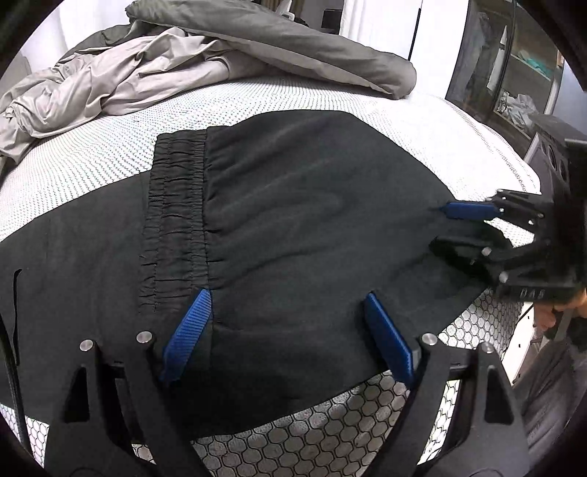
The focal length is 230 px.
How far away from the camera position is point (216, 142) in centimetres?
20.3

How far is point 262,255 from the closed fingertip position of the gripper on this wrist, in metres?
0.030

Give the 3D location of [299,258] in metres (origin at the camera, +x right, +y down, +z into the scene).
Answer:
(0.008, 0.015, 0.146)

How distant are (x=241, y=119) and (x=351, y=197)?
0.894 ft

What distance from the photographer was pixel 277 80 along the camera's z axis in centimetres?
54.3

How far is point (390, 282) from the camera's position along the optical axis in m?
0.143

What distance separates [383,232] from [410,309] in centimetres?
6.4

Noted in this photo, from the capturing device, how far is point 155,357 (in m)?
0.063

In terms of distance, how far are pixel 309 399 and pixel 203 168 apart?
0.189 metres

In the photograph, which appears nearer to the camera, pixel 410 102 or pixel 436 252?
pixel 436 252

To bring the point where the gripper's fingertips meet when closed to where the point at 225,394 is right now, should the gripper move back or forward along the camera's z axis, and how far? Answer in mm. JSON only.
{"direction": "back", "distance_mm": 40}

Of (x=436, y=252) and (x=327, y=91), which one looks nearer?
(x=436, y=252)

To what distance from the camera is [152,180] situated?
0.561 feet

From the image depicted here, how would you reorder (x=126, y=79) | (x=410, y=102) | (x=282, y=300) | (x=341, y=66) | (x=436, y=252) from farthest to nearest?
(x=410, y=102) > (x=341, y=66) > (x=126, y=79) > (x=436, y=252) > (x=282, y=300)

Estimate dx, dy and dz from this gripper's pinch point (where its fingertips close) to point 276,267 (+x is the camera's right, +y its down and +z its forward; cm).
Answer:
(-0.7, -1.4, 1.0)

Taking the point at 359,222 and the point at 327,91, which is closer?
the point at 359,222

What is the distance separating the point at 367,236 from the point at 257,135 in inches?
5.73

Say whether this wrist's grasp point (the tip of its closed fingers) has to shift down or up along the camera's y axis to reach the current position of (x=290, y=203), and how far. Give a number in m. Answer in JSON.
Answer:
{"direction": "up", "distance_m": 0.058}

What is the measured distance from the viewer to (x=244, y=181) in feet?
0.596

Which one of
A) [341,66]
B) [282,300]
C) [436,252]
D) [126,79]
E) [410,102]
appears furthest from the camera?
[410,102]

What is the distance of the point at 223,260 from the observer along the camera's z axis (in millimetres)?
140

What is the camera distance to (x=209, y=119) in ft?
1.141

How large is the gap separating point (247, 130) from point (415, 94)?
85.9cm

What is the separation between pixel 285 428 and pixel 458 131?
78.2 centimetres

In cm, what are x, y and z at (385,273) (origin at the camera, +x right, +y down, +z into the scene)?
(6.8, 2.7, 14.7)

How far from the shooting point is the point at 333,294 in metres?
0.133

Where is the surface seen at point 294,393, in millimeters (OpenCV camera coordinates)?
(3, 80, 95)
